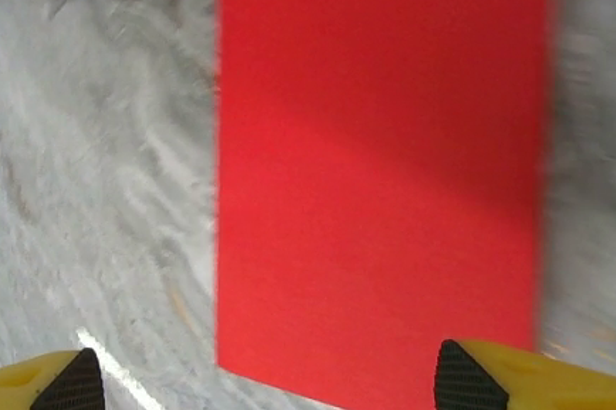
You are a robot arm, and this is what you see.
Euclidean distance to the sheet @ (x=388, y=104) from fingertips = 8.7 centimetres.
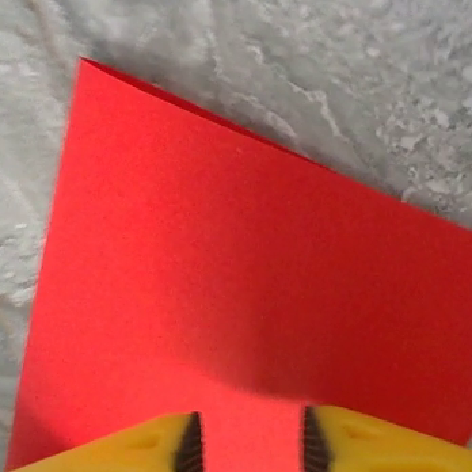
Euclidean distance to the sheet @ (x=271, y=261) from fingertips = 3.1 centimetres.
